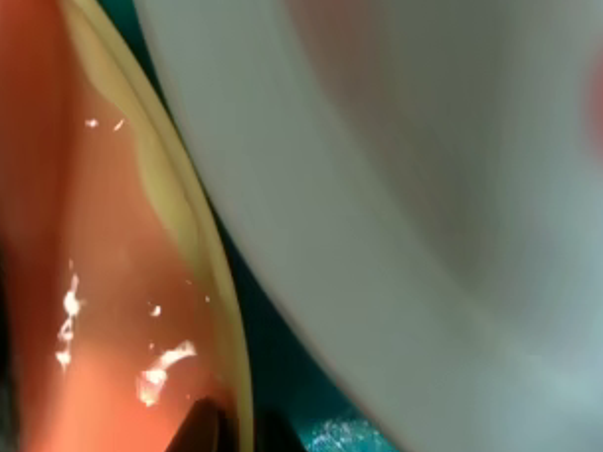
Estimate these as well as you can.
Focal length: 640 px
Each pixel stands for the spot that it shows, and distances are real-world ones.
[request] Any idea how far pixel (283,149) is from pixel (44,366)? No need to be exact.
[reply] 5cm
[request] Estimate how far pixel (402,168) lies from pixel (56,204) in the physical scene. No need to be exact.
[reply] 5cm
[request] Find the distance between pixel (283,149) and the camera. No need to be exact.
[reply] 8cm
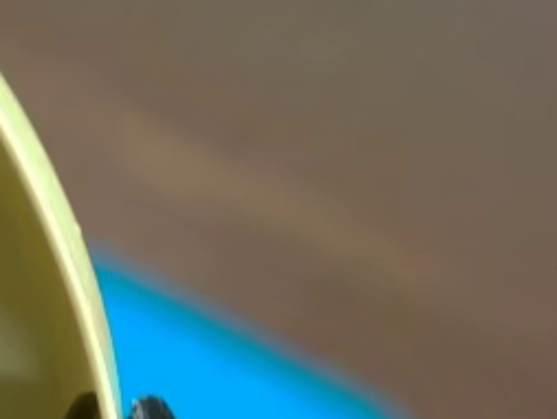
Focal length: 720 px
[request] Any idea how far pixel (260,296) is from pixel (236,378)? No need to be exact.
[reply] 8cm
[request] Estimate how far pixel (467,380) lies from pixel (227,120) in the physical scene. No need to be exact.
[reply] 27cm
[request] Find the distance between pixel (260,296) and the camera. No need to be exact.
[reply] 51cm
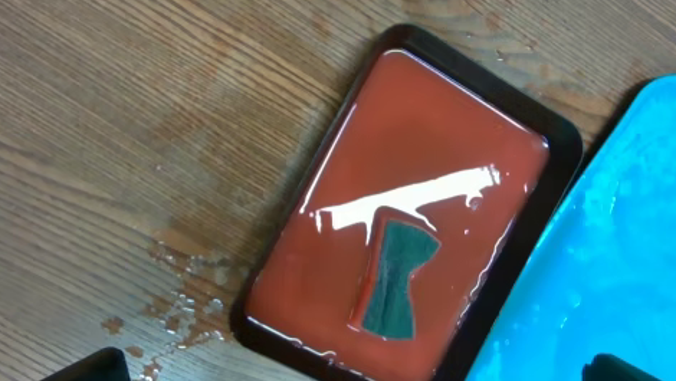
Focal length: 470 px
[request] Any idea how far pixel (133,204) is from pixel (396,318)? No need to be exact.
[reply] 23cm
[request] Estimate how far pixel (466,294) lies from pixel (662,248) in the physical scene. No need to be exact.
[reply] 19cm
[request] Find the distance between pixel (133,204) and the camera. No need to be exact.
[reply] 37cm
